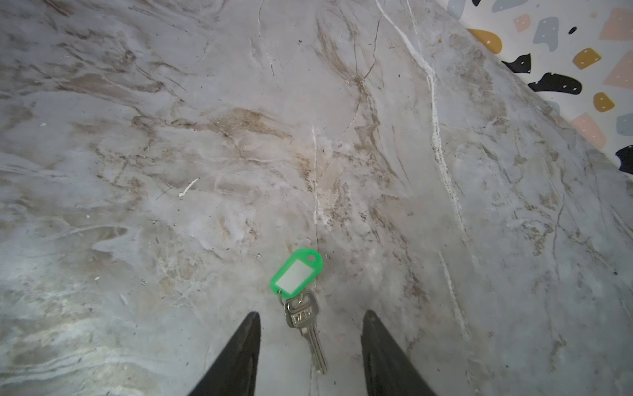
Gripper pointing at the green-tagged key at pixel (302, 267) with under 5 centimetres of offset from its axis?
yep
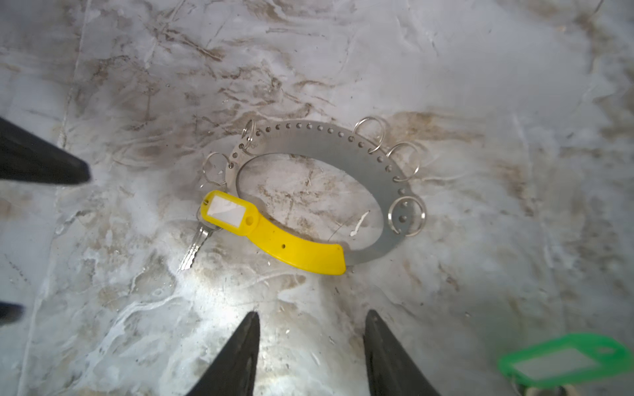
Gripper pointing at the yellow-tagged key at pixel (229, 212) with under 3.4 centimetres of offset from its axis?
nope
